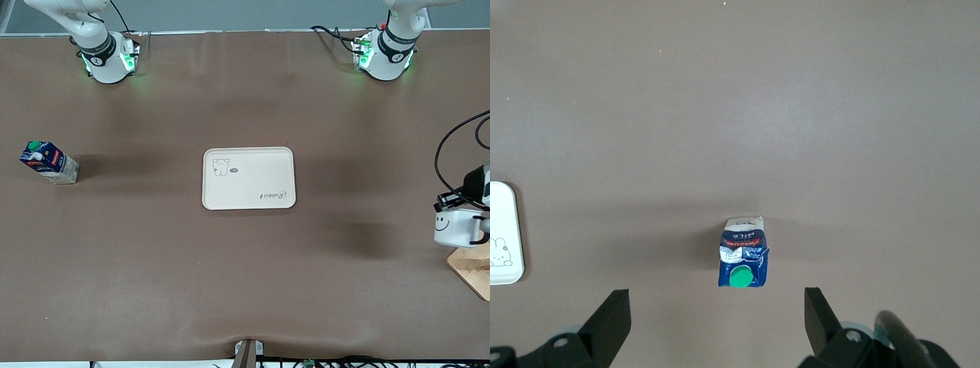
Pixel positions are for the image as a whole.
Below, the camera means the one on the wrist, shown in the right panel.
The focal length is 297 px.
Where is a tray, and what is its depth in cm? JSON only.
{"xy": [501, 230], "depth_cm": 62.0}
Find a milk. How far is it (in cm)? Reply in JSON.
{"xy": [745, 261], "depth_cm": 42.6}
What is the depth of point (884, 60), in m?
0.58
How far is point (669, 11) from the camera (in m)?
0.57
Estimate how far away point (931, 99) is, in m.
0.59
